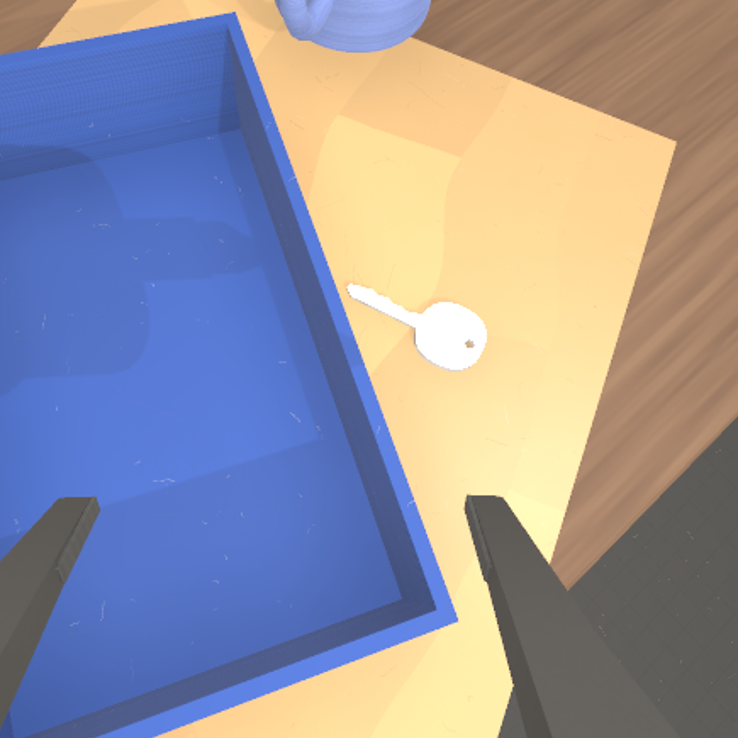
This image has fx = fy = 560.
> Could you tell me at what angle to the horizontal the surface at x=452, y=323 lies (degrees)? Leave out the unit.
0
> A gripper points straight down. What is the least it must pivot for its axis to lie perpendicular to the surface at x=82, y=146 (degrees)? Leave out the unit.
90
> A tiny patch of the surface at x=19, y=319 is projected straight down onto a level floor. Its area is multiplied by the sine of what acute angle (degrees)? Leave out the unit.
90
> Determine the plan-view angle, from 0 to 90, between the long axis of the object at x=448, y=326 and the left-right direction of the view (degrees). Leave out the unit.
26
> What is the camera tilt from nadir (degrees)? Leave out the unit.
21
